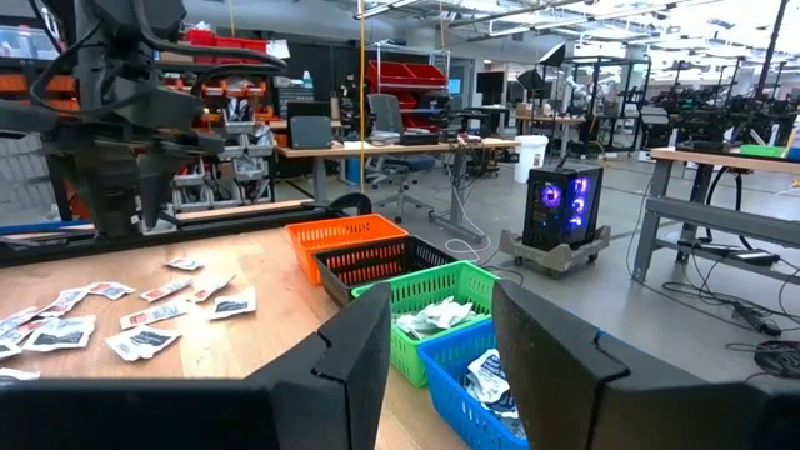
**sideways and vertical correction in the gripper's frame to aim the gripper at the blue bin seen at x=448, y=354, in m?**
Right: 0.027 metres, then down: 0.156 metres

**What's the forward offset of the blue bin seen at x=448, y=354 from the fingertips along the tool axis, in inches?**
6.9 inches

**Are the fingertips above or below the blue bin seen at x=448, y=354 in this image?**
Above

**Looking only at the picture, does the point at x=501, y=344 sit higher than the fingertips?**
No

